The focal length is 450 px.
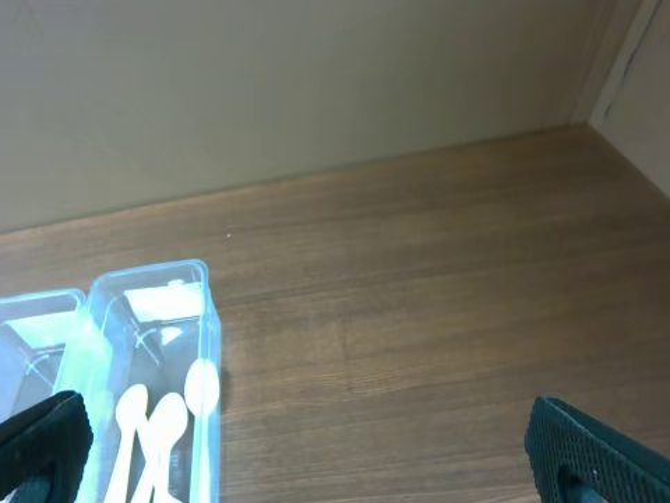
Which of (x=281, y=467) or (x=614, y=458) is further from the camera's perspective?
(x=281, y=467)

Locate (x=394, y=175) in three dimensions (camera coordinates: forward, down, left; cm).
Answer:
(71.9, -12.0, -9.2)

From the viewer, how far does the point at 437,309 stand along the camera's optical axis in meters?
0.551

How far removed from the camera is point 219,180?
2.331 ft

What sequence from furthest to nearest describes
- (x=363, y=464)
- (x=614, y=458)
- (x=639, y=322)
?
1. (x=639, y=322)
2. (x=363, y=464)
3. (x=614, y=458)

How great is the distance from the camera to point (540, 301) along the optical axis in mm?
551

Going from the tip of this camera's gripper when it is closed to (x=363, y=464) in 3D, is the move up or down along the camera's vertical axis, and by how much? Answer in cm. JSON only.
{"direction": "down", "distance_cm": 17.1}

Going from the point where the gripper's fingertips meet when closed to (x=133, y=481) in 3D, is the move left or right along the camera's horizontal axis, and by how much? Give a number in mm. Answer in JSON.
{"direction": "left", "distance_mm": 194}

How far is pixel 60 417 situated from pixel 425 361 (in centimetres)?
46.0

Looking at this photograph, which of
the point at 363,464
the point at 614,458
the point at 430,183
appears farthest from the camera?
the point at 430,183

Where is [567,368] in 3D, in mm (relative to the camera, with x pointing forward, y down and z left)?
(493, 123, -245)

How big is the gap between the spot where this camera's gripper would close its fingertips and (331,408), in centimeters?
40.2

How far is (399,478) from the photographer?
0.428 m

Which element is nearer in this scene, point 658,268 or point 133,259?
point 658,268

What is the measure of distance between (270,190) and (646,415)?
54.6 cm

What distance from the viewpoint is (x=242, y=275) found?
1.975ft

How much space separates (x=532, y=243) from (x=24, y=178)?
2.356 ft

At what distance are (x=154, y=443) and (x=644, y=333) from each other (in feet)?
1.771

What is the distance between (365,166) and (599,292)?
0.374 m

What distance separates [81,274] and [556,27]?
74.7 cm

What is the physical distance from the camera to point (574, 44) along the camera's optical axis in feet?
2.174

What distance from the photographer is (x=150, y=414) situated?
1.580 ft

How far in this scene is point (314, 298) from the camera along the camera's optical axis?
572 mm

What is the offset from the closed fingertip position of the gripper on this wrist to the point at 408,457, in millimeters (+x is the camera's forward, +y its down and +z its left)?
(346, 164, -76)

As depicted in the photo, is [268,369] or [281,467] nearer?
[281,467]

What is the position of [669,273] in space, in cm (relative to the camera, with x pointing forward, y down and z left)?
(56.6, 2.6, -40.1)

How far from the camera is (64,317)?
49.8cm
